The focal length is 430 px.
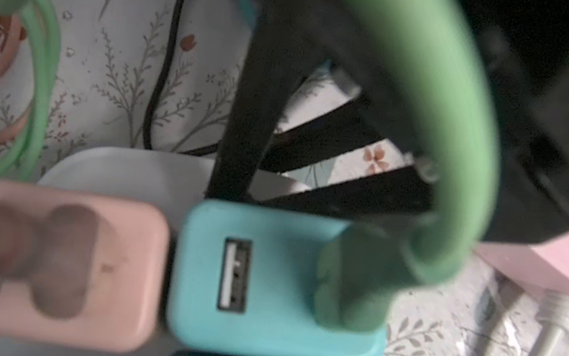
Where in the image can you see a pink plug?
(50,263)

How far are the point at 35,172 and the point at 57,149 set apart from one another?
0.035 feet

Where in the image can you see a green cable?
(393,20)

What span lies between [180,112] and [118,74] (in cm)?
2.8

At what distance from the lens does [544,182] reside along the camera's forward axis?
7.3 centimetres

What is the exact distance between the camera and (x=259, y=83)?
7.9 centimetres

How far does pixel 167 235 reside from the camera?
0.227 feet

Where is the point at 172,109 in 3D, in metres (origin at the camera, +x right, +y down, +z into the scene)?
(-0.043, -0.024, 0.163)

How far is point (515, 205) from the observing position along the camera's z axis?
0.078 meters

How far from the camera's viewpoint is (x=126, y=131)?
0.157 meters

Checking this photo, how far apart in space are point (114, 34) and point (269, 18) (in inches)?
4.72

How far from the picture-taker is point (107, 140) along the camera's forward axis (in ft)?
0.509

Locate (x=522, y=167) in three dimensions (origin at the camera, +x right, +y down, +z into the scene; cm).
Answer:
(3.6, -0.1, 7.2)

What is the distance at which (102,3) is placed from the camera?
16.7 centimetres

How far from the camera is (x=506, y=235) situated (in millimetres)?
85

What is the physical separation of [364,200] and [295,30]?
0.045 metres
